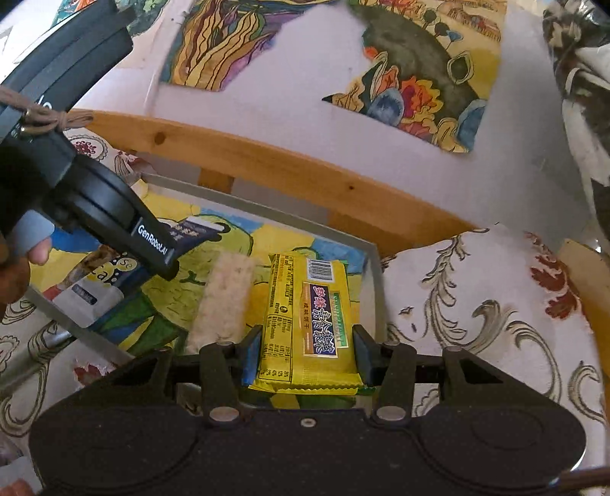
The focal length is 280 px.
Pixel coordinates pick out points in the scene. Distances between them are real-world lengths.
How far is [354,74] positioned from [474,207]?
0.281 meters

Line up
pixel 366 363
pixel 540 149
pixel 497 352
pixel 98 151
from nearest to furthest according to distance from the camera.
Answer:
pixel 366 363 → pixel 497 352 → pixel 98 151 → pixel 540 149

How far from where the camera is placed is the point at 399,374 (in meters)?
0.074

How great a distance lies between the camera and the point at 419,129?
373mm

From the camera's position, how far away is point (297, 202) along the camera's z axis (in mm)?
365

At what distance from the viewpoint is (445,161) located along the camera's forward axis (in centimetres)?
38.4

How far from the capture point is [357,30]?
0.324m

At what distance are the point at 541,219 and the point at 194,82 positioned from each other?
0.649m

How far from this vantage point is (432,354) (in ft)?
0.650

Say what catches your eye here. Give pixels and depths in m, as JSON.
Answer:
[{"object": "white rice-cracker bar", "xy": [227, 301], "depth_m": 0.199}, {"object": "floral cloth", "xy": [477, 305], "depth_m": 0.206}, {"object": "sachet", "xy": [187, 233], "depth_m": 0.245}, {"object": "yellow biscuit pack", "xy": [305, 317], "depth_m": 0.141}]

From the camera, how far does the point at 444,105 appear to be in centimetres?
35.2

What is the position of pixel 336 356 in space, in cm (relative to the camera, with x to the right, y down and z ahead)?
(1.3, 4.3, 12.6)

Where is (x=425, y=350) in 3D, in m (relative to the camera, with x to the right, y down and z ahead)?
(0.091, 0.068, 0.201)

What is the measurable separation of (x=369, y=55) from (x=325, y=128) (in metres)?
0.141

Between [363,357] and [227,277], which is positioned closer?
[363,357]

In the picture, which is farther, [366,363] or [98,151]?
[98,151]

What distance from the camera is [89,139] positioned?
11.39 inches

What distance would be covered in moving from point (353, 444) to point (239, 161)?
36.6 cm
